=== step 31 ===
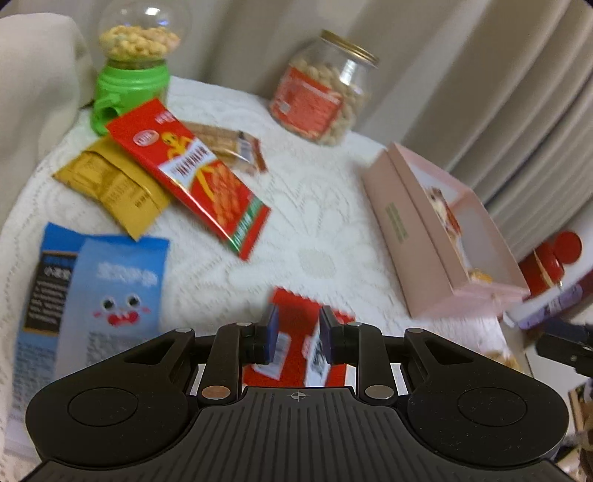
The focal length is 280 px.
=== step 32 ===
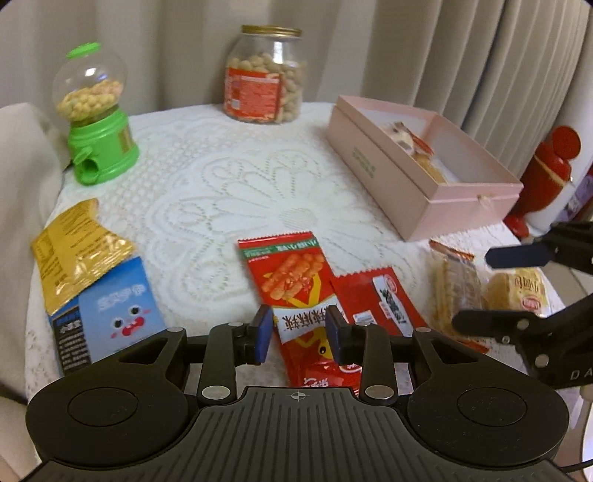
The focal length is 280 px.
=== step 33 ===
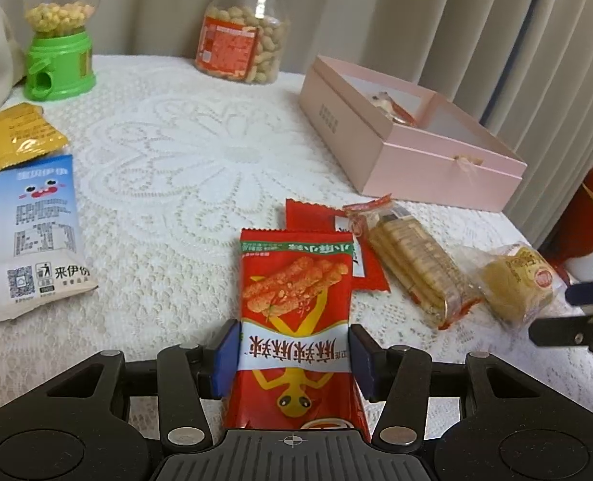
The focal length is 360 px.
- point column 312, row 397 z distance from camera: 12.7 cm.
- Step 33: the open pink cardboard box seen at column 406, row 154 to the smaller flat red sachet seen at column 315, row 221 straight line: 10.5 cm.
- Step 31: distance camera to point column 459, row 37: 31.5 cm.
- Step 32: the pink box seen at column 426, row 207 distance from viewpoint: 22.0 cm.
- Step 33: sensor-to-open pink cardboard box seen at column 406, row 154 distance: 27.9 cm.
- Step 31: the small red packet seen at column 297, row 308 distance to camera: 18.6 cm.
